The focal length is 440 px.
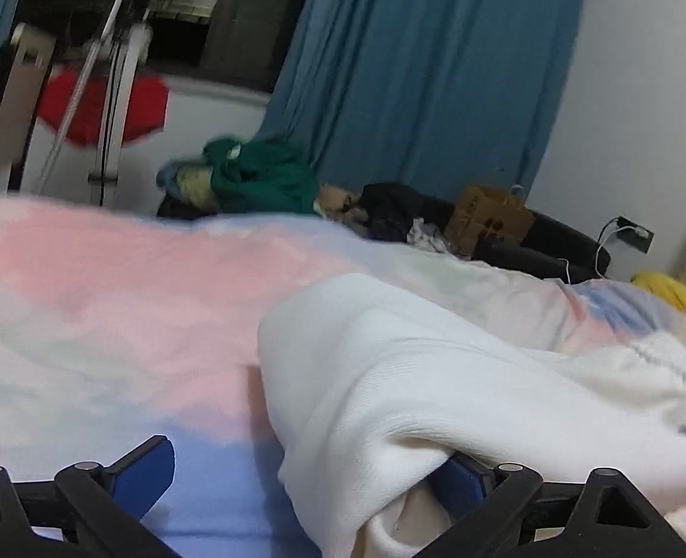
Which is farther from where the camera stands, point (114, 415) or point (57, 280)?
point (57, 280)

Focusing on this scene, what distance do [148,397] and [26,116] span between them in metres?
1.181

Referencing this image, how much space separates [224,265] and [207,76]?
1516mm

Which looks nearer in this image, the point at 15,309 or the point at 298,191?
the point at 15,309

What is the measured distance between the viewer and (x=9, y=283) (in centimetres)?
32.6

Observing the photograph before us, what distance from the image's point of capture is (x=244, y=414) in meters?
0.287

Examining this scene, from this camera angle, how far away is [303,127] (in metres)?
1.773

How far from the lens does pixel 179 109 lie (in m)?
1.629

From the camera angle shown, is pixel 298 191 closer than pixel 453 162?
Yes

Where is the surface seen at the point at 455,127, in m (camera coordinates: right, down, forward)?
(0.540, -0.723, 2.003)

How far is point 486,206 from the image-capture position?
1938 mm

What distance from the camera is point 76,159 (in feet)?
4.591

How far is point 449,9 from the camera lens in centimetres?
172.4

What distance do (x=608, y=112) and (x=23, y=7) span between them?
2697mm

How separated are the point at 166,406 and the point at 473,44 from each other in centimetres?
209.4

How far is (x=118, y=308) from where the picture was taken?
0.358 m

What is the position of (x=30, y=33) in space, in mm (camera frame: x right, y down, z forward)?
(-707, -621, 752)
